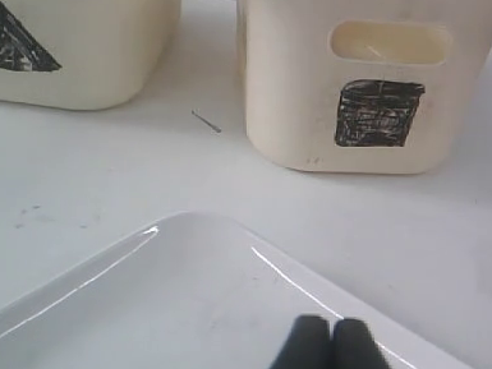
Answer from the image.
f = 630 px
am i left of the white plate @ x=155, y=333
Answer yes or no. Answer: no
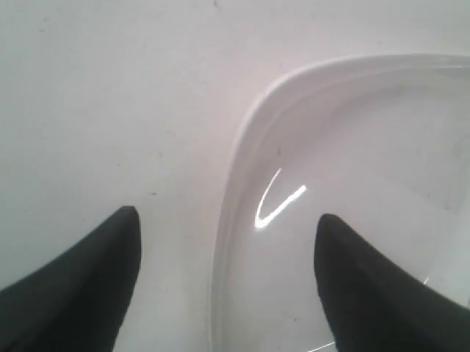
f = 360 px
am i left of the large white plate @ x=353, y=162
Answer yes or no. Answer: yes
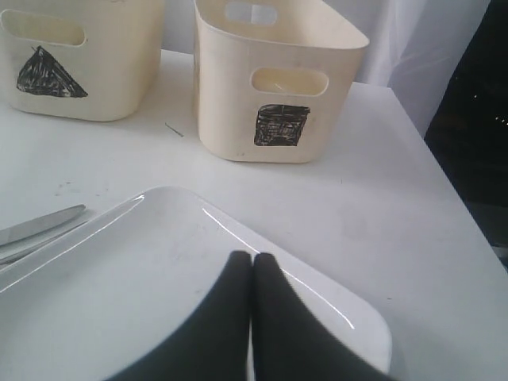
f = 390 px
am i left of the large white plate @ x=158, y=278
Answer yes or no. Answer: no
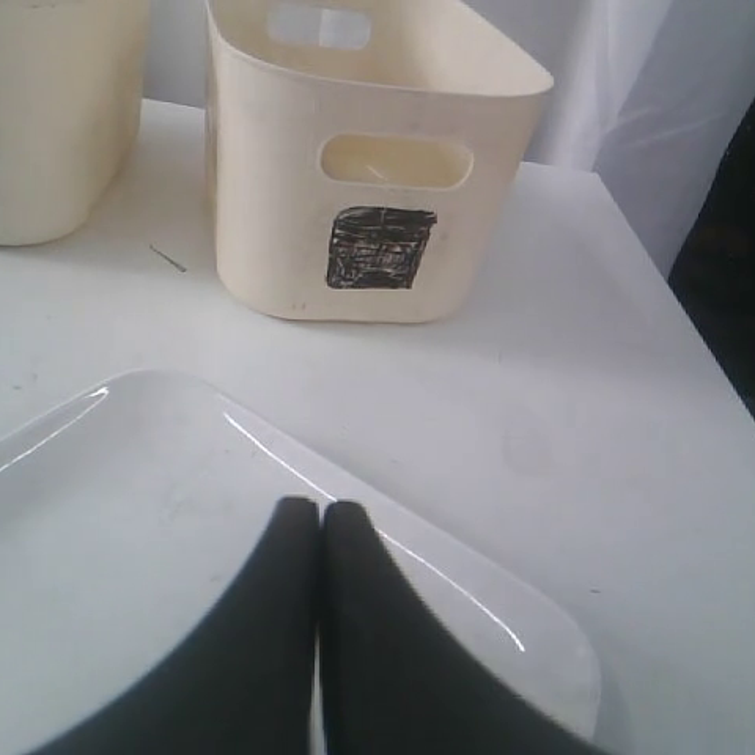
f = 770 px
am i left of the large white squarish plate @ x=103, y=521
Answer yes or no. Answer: no
